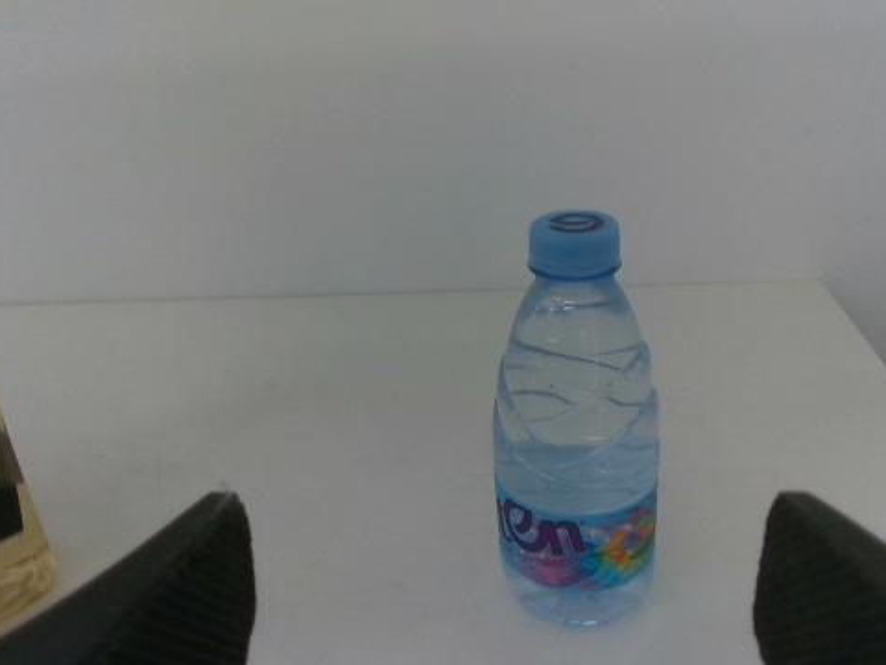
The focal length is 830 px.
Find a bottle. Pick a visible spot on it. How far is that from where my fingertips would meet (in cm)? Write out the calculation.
Where the fingertips would meet: at (501, 562), depth ≈ 11.9 cm
Bottle: at (578, 398), depth ≈ 29.7 cm
Ahead = object depth - fingertip depth = 29.7 - 11.9 = 17.8 cm
Right of the fingertips ≈ 3.9 cm
Down from the fingertips ≈ -1.0 cm
Distance = sqrt(ahead^2 + right^2 + down^2) = sqrt(17.8^2 + 3.9^2 + (-1.0)^2) = 18.2 cm
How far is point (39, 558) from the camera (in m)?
0.36
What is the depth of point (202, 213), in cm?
62.7
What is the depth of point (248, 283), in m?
0.65
